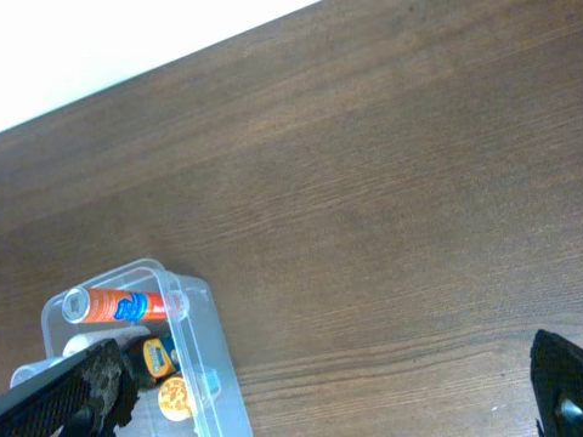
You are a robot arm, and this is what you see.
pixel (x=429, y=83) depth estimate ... 405 millimeters
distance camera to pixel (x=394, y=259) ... 385 millimeters
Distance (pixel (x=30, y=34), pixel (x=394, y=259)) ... 452 millimeters
